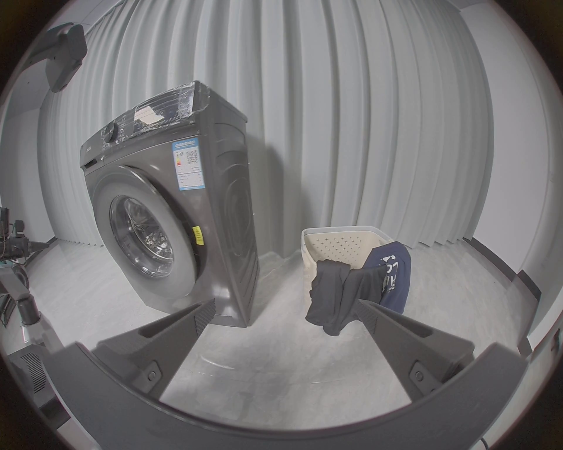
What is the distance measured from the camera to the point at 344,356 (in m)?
0.450

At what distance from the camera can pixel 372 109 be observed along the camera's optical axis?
26.25 inches

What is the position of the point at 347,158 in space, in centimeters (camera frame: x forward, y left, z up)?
(77.4, -36.5, 37.3)

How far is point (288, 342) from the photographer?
0.525m

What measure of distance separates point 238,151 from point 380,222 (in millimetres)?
969

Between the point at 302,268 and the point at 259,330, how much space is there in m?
0.457

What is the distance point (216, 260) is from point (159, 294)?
1.064 ft

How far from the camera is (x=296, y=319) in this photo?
0.625m

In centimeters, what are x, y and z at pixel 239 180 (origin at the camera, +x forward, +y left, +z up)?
(51.8, 15.1, 15.8)

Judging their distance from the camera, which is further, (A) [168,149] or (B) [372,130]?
(B) [372,130]

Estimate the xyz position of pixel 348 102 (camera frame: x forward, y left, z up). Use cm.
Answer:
(63.9, -35.7, 65.4)

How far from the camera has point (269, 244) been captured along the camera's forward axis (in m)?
1.068

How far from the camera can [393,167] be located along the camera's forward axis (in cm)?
79.0

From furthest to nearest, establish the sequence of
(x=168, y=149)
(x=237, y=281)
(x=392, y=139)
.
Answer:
(x=392, y=139)
(x=237, y=281)
(x=168, y=149)

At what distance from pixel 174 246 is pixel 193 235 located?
5.7 centimetres

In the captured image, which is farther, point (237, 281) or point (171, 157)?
point (237, 281)

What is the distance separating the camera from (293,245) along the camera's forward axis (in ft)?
3.367

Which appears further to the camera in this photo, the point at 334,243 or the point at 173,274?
the point at 334,243

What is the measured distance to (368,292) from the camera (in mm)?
462

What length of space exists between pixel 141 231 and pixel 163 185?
34.4cm

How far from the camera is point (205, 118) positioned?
0.264m

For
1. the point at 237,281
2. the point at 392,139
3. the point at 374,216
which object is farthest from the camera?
the point at 374,216

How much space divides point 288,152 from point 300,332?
0.844 m
